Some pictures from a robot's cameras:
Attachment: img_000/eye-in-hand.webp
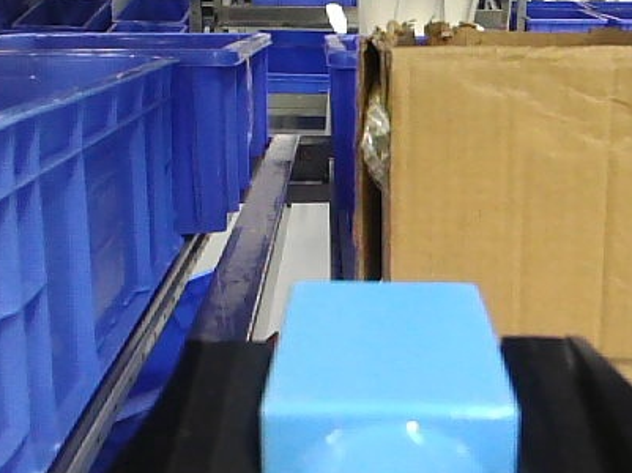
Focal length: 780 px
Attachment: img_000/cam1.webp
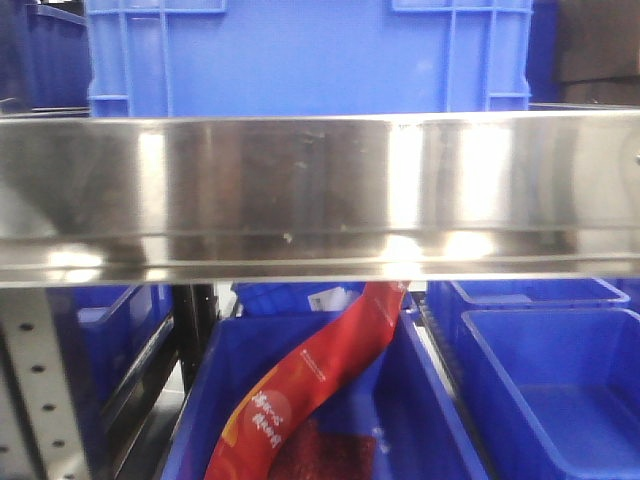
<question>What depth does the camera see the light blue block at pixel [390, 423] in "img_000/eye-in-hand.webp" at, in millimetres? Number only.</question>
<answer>88</answer>
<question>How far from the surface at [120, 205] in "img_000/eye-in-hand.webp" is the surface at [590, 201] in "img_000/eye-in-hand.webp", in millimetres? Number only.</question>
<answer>297</answer>
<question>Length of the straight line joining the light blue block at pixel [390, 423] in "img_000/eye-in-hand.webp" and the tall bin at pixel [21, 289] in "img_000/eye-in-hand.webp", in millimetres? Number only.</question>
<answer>282</answer>
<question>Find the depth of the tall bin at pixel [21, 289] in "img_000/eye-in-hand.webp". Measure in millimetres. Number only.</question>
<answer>339</answer>
